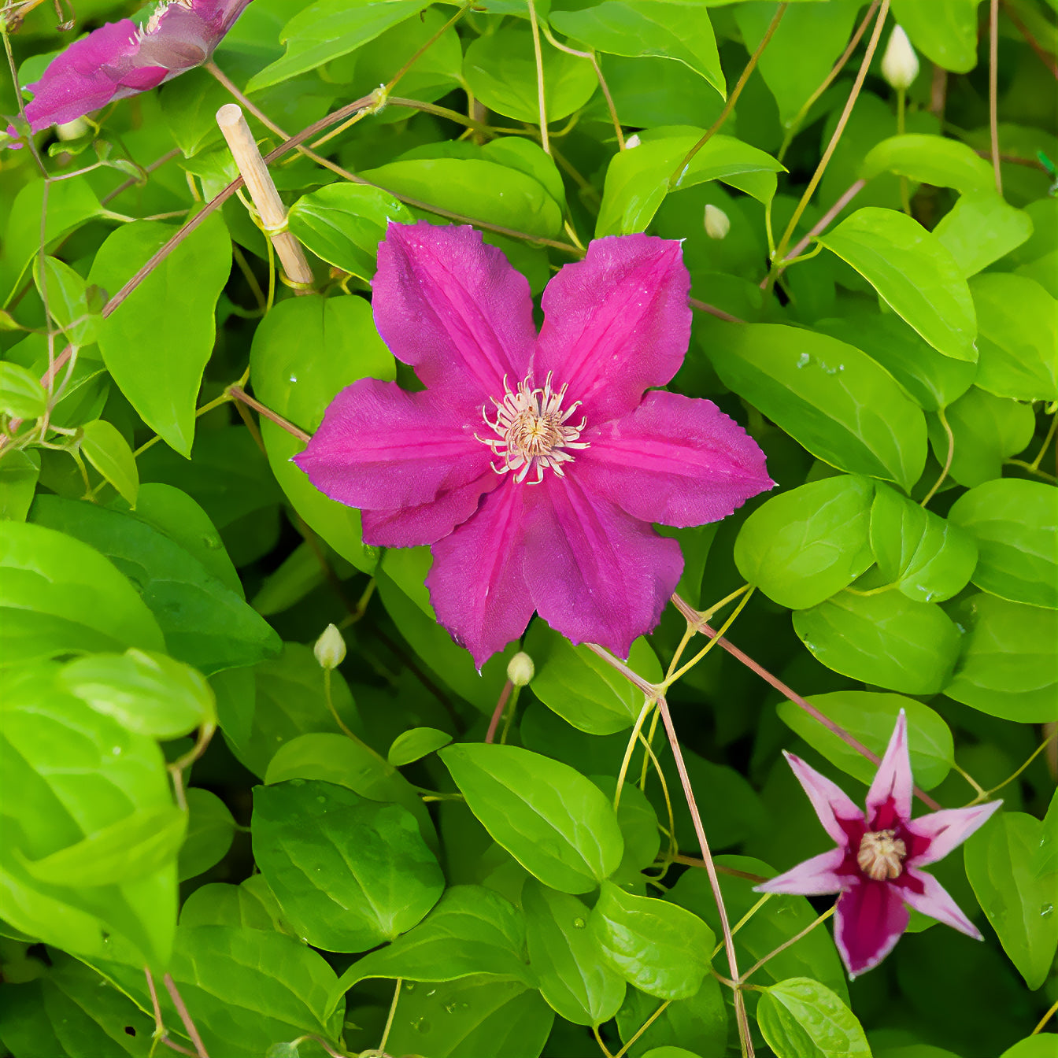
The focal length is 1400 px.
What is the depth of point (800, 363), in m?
0.367
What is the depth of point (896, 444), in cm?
36.8
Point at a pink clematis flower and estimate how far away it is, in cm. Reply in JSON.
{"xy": [532, 435], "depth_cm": 35.2}
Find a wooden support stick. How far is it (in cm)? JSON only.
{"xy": [264, 196], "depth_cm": 34.0}
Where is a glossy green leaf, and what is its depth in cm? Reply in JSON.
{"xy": [162, 320], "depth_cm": 34.3}
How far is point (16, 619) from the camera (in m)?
0.289
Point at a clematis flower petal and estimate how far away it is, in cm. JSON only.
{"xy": [672, 463], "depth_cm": 34.6}
